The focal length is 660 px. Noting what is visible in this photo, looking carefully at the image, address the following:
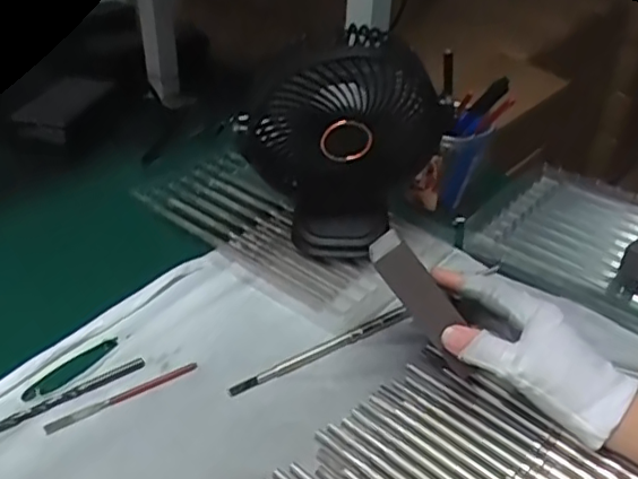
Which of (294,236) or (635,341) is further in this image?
(294,236)

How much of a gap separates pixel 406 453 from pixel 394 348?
9.4 cm

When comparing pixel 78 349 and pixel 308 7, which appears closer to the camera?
pixel 78 349

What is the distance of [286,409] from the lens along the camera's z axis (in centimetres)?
45.6

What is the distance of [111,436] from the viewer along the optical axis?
0.431m

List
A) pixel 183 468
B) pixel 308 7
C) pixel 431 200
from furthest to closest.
pixel 308 7, pixel 431 200, pixel 183 468

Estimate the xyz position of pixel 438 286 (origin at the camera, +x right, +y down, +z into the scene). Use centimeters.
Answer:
(8.3, 3.3, 46.1)

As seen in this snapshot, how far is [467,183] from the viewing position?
65.2 centimetres

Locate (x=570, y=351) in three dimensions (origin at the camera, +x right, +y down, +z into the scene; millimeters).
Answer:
(160, 72, 423)

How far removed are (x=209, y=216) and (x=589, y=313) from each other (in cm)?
34.6

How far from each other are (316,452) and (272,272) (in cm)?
19.0

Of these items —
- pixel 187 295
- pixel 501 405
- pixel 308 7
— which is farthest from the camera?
pixel 308 7

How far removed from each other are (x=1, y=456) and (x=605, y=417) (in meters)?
0.373

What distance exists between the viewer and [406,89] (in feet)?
1.649

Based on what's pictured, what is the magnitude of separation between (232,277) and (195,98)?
38.8 centimetres

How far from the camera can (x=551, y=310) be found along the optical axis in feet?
1.411

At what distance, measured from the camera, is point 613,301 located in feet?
1.778

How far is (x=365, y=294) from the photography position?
21.16 inches

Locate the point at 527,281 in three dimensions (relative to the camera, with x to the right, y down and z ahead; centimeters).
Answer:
(18.1, 3.7, 57.6)

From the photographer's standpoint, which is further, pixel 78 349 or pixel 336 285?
pixel 336 285

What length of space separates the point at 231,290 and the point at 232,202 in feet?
0.387

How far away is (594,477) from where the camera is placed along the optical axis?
412 millimetres

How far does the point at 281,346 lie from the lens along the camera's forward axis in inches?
19.89
